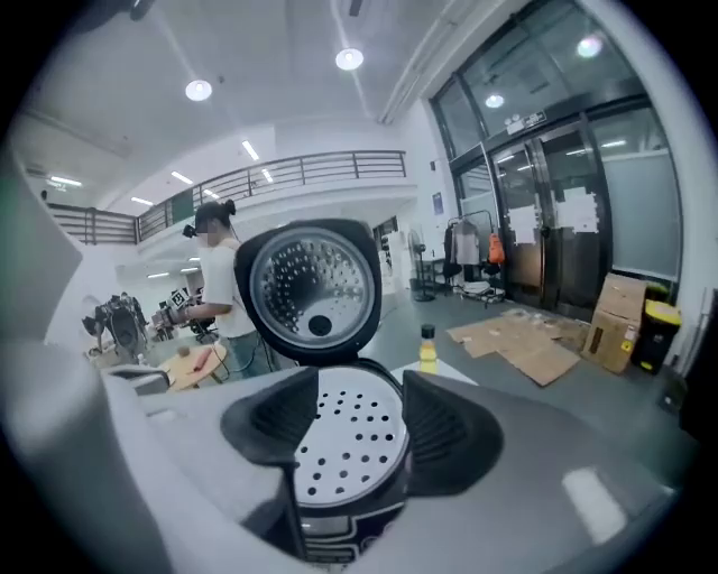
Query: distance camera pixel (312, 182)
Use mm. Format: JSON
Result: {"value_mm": 3518}
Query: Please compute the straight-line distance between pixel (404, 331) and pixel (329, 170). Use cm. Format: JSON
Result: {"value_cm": 387.4}
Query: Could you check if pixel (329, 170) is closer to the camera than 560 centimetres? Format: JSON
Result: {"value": true}
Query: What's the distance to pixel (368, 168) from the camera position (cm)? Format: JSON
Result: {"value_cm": 371.8}
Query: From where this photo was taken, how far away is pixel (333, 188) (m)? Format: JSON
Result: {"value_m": 3.366}
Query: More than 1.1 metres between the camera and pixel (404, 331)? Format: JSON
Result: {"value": true}
